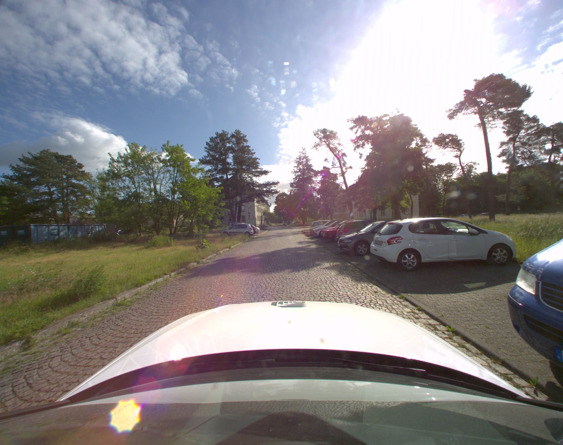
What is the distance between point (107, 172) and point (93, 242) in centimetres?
870

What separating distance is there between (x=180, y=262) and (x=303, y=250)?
18.4ft

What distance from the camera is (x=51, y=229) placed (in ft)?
54.5

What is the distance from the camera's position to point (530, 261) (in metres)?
2.11

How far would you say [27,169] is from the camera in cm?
4101

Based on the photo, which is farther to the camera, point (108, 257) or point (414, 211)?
point (414, 211)

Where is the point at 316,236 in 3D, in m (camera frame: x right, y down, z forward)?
(2.97, 1.46, 19.88)

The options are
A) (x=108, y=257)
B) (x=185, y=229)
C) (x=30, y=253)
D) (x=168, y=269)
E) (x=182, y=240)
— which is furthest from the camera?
(x=185, y=229)

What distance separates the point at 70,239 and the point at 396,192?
30.0 meters

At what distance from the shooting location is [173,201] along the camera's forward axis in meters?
20.9

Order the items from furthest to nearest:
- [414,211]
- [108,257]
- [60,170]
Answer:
[414,211], [60,170], [108,257]

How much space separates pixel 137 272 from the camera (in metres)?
6.27

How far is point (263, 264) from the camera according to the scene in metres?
7.41

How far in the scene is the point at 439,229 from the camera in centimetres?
613

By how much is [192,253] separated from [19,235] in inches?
629

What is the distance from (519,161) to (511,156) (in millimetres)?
4041

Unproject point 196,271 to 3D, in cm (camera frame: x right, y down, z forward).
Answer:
(-301, 166, 710)

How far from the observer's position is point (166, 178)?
24310 millimetres

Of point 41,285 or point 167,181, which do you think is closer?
point 41,285

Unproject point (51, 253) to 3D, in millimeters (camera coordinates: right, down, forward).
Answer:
(-14107, 1918, 12703)

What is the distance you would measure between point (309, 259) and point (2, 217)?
60517 millimetres

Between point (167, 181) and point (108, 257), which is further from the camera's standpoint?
point (167, 181)

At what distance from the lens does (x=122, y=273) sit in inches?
226
